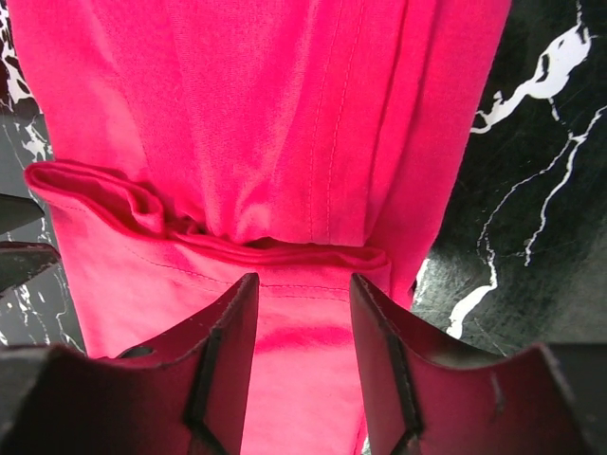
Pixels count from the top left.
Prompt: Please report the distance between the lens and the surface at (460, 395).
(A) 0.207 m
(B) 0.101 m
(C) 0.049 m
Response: (C)

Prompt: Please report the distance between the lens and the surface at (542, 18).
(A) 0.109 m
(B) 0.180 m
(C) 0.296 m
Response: (A)

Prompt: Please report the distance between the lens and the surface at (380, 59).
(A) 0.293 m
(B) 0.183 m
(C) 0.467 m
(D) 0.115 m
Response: (D)

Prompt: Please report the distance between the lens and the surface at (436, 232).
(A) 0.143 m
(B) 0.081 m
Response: (A)

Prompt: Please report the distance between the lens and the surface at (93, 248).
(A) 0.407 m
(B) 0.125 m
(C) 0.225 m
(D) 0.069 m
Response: (C)

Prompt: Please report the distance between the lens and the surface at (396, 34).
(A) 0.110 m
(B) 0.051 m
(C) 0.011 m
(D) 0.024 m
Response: (A)

